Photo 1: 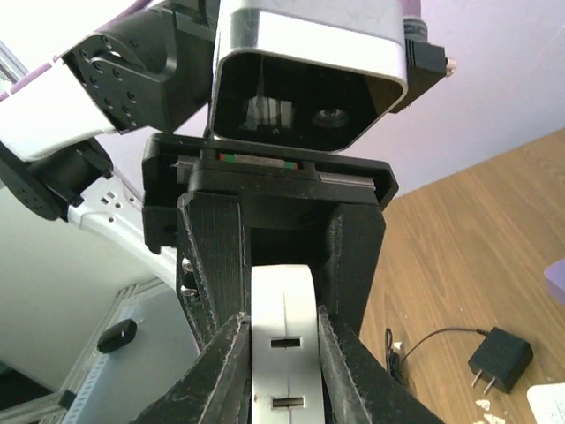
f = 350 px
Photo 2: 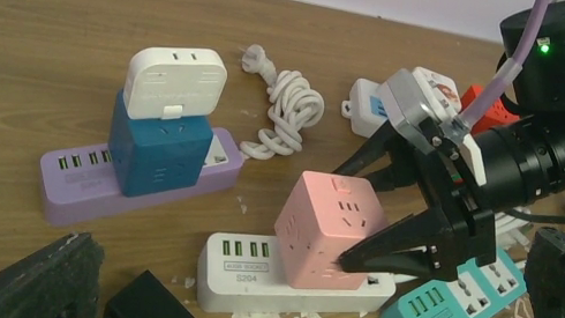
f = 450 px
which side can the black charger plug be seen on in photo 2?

left

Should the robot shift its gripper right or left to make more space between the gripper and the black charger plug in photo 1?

left

